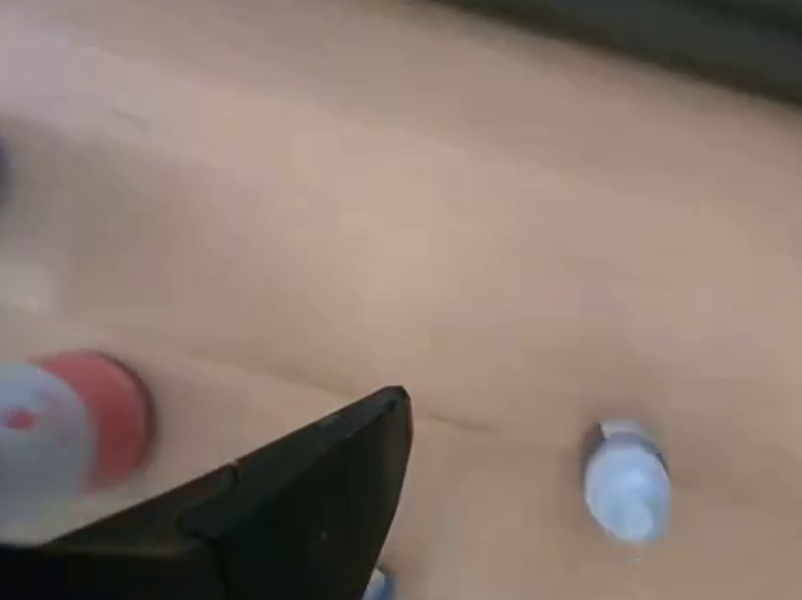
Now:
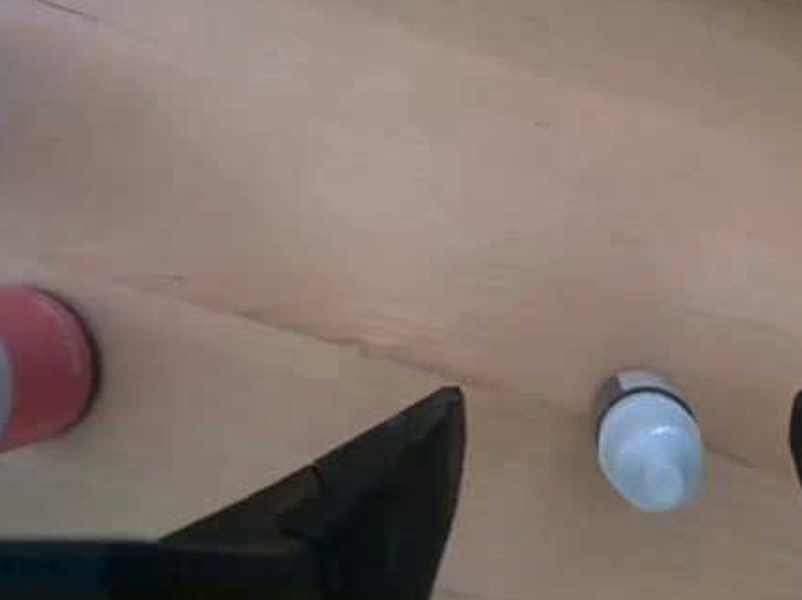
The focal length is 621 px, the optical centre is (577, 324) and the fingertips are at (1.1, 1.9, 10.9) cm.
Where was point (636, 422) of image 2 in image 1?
[615, 465]
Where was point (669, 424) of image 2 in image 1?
[642, 467]
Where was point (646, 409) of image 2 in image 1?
[623, 453]
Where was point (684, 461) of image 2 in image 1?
[654, 502]
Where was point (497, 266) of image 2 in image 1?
[493, 329]
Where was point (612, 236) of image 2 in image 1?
[591, 302]
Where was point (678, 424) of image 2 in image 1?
[649, 467]
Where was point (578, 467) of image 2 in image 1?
[568, 504]
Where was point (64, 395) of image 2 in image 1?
[120, 445]
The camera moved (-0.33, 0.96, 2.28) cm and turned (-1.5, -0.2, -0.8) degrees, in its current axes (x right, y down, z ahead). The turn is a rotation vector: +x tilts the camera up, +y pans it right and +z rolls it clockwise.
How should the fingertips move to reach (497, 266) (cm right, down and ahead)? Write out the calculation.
Match in image 1: (493, 329)
Lens distortion: small
With the camera's turn undone = (493, 329) rotated by (1.5, 0.2, 0.8) degrees = (495, 312)
Disparity in y = 312 - 266 = 46 px
Pixels from centre = 312 - 324 = -12 px
Depth = (focal length × move down - pixels from centre × move ahead) / disparity = (621 × 0.96 - (-12) × 2.28) / 46 = (596.16 - (-27.36)) / 46 = 623.52 / 46 = 13.6 cm
Right of the camera = (x - centre x) × depth / focal length = (497 - 577) × 13.6 / 621 = -1.8 cm
Down from the camera = (y - centre y) × depth / focal length = (266 - 324) × 13.6 / 621 = -1.3 cm
From the fingertips = (right, down, depth) - fingertips = (-1.8, -1.3, 13.6) - (1.1, 1.9, 10.9) = (-2.9, -3.2, 2.7) cm
Between the fingers? no
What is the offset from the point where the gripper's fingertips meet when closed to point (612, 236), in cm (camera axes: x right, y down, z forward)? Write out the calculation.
Match in image 1: (591, 302)
Lens distortion: small
With the camera's turn undone = (591, 302) rotated by (1.5, 0.2, 0.8) degrees = (594, 286)
Disparity in y = 286 - 236 = 50 px
Pixels from centre = 286 - 324 = -38 px
Depth = (focal length × move down - pixels from centre × move ahead) / disparity = (621 × 0.96 - (-38) × 2.28) / 50 = (596.16 - (-86.64)) / 50 = 682.8 / 50 = 13.7 cm
Right of the camera = (x - centre x) × depth / focal length = (612 - 577) × 13.7 / 621 = 0.8 cm
Down from the camera = (y - centre y) × depth / focal length = (236 - 324) × 13.7 / 621 = -1.9 cm
From the fingertips = (right, down, depth) - fingertips = (0.8, -1.9, 13.7) - (1.1, 1.9, 10.9) = (-0.3, -3.8, 2.8) cm
Between the fingers? no
